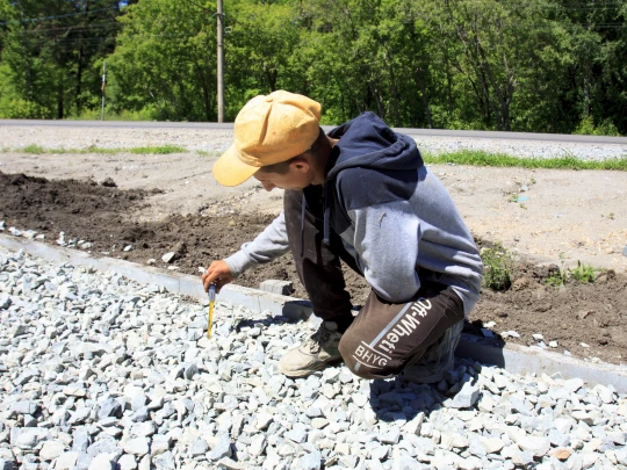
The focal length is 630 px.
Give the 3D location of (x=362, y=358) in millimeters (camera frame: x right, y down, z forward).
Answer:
(209, 521, 2660)

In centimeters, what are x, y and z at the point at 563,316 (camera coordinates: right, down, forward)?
(149, 48, 375)

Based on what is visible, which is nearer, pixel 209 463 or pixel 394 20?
pixel 209 463

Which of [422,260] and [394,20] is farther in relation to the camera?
[394,20]

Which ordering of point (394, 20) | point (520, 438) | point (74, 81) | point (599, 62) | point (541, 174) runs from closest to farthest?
point (520, 438), point (541, 174), point (599, 62), point (394, 20), point (74, 81)

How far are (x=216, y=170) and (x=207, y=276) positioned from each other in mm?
914

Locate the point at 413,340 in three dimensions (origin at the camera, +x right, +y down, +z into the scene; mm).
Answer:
(417, 439, 2613)

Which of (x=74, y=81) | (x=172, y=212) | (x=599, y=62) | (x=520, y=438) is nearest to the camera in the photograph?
(x=520, y=438)

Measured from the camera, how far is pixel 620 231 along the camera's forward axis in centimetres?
583

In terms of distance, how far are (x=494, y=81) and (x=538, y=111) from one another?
7.94 ft

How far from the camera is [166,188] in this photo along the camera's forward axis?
8.28 m

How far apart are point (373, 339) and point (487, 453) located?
624 mm

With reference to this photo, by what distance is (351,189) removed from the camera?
2403 mm

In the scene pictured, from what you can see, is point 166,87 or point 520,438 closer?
point 520,438

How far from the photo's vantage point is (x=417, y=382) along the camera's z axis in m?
2.91

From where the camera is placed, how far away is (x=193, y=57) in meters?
34.9

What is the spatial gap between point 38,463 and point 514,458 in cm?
191

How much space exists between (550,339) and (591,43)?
2436 cm

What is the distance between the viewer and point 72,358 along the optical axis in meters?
3.35

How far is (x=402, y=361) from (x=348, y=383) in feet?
1.60

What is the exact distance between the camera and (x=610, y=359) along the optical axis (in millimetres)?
3176

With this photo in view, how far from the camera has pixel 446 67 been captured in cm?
3112

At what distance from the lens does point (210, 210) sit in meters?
7.11
